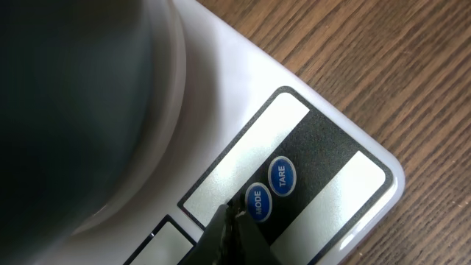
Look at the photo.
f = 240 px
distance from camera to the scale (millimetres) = 97
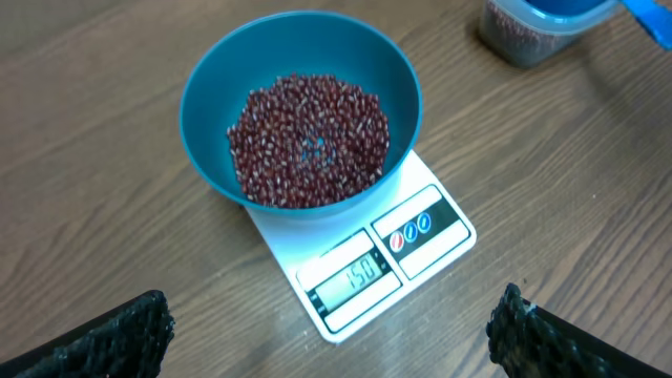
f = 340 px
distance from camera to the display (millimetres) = 272
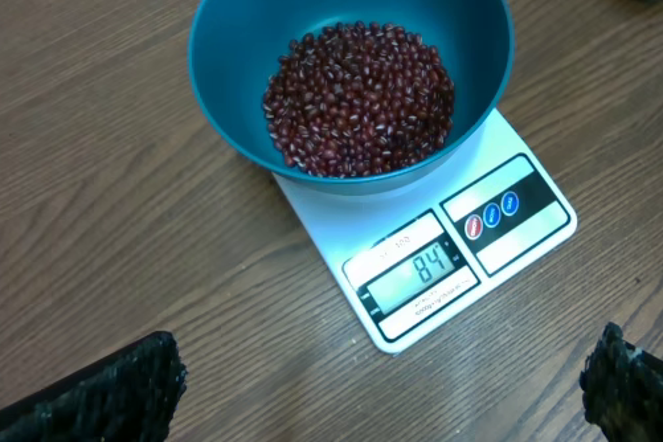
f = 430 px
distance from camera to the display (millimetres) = 264
